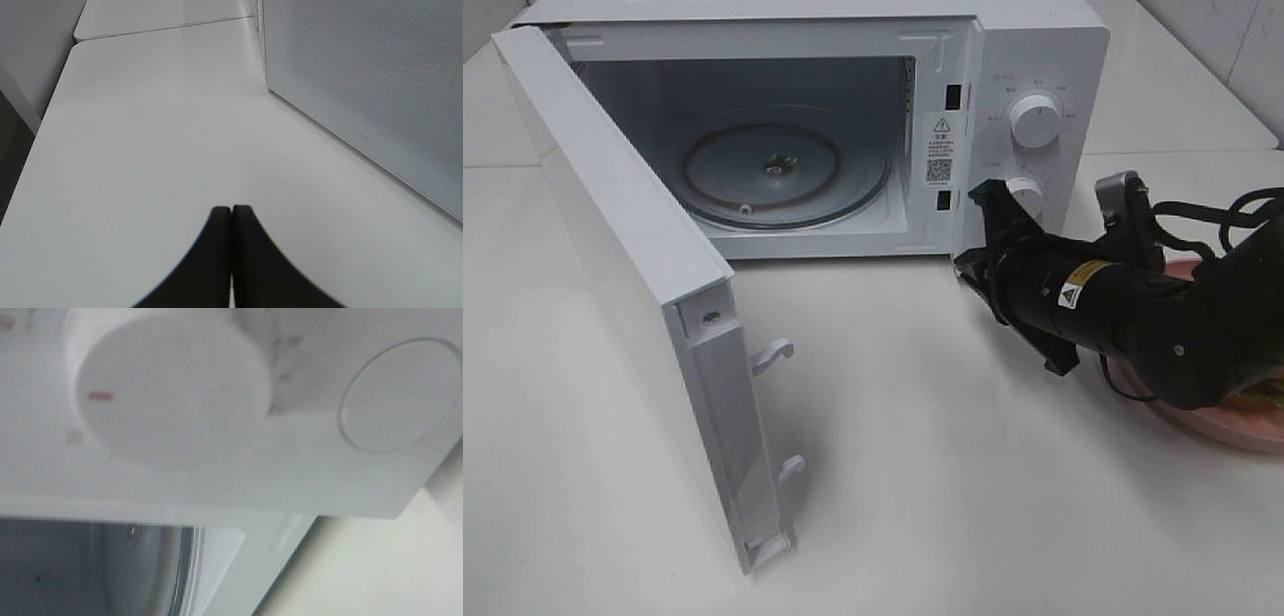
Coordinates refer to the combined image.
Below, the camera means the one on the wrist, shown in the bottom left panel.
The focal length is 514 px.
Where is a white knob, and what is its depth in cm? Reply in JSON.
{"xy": [169, 376], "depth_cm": 9.1}
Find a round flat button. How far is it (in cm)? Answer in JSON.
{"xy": [401, 394], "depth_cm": 13.1}
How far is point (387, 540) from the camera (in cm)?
20.3
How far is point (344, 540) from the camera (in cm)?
22.6
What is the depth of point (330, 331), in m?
0.112
